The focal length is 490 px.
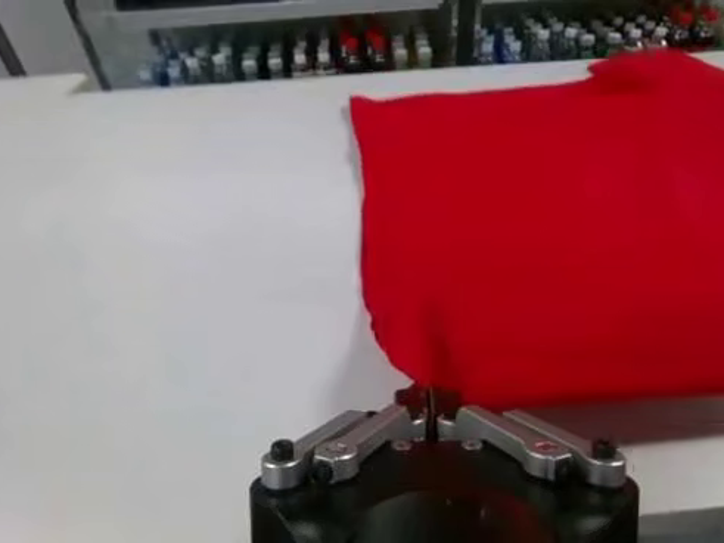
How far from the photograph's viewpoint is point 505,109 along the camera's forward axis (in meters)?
0.524

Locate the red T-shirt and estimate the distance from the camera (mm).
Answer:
[618,222], 368 mm

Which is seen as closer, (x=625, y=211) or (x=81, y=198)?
(x=625, y=211)

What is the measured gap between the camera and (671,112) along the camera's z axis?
0.490 meters

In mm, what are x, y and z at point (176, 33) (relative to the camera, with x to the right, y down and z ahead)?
(-570, -733, 1541)

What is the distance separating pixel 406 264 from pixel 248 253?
12.9cm

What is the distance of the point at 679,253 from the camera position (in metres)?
0.338

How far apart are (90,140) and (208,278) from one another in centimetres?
30.0

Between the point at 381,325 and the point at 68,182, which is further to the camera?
the point at 68,182

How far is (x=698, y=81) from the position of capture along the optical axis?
53.5 cm

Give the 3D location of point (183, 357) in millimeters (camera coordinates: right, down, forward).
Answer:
(-115, 56, 322)

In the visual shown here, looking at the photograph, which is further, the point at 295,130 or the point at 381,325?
the point at 295,130

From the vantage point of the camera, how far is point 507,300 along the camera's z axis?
1.053ft

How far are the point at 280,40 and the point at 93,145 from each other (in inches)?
44.46

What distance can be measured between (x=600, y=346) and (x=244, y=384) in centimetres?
22.2

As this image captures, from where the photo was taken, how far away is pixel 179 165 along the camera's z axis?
503 millimetres

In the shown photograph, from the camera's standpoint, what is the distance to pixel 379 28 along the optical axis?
142.9 centimetres

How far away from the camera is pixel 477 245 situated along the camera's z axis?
0.361 meters
